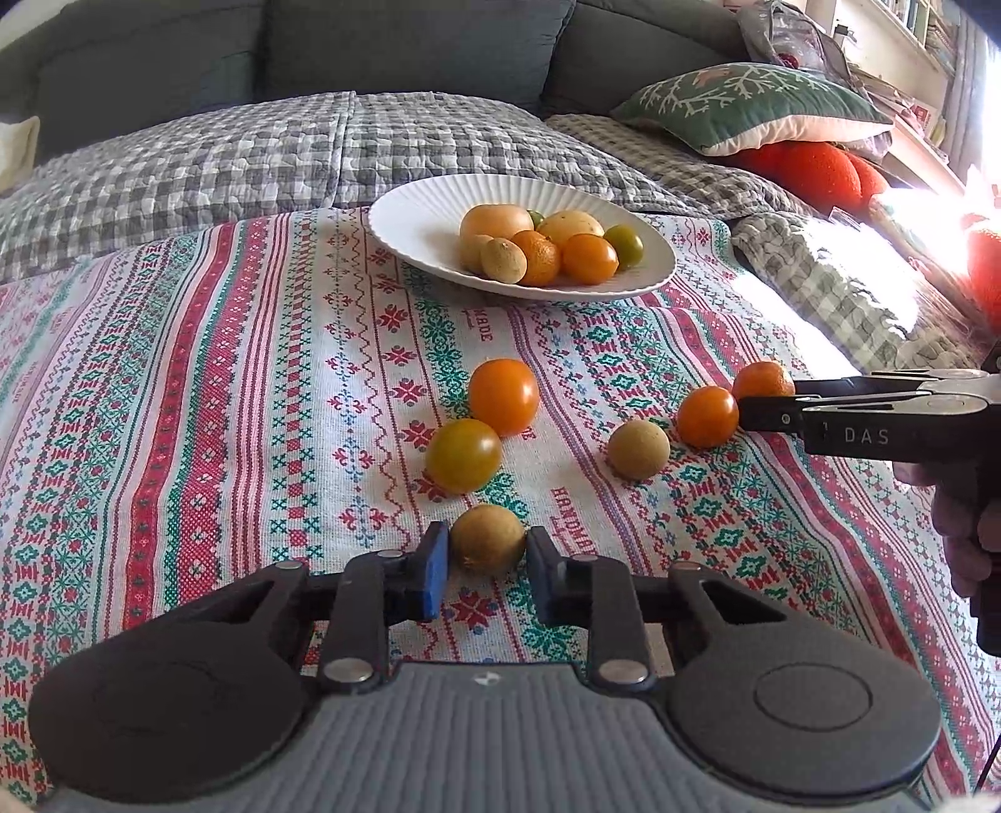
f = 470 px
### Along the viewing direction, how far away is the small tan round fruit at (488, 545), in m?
0.144 meters.

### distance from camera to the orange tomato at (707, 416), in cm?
20.9 centimeters.

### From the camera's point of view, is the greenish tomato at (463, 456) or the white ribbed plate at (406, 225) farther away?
The white ribbed plate.

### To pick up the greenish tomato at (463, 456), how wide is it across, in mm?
31 millimeters.

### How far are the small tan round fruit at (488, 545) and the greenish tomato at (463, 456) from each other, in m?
0.042 meters.

